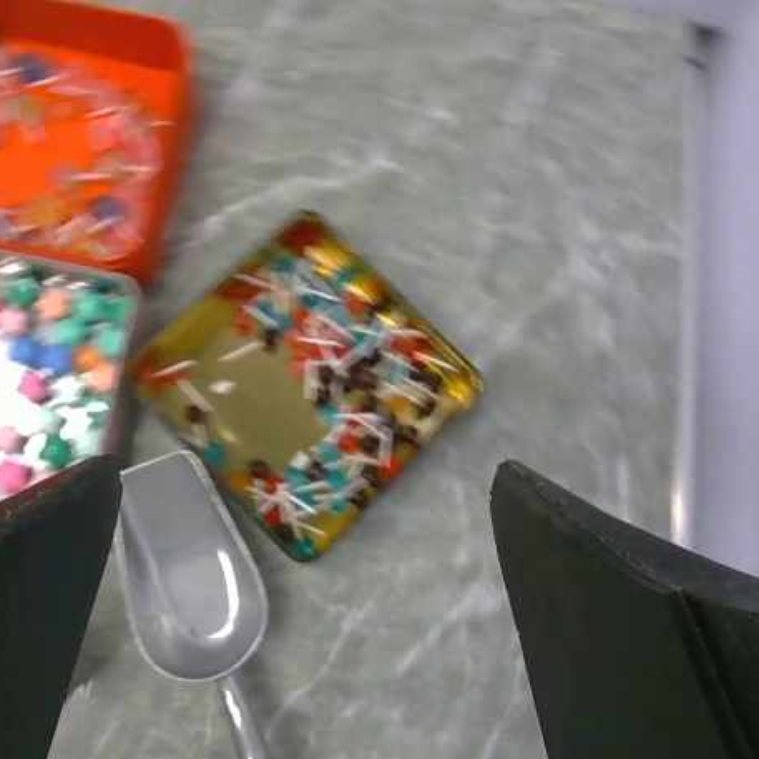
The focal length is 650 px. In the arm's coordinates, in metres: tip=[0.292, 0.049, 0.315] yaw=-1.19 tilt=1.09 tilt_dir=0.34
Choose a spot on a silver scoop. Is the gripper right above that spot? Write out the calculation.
Silver scoop: at (190, 573)
Where the gripper would land: (280, 517)
Offset right in the picture ≈ -0.059 m
Offset up in the picture ≈ -0.038 m
Picture right, in the arm's axes = (cos(yaw), sin(yaw)) = (cos(-1.19), sin(-1.19)) = (0.372, -0.928)
Picture up, in the arm's axes = (-sin(yaw), cos(yaw)) = (0.928, 0.372)
Move = offset right × picture right + offset up × picture up = -0.059 × (0.372, -0.928) + (-0.038) × (0.928, 0.372) = (-0.057, 0.041) m
New position = tip + move = (0.292, 0.049) + (-0.057, 0.041) = (0.235, 0.090) m
Distance to move = √((-0.057)² + 0.041²) = 0.070 m
Lined up (within 0.02 m)? 0.070 ≥ 0.02, so no
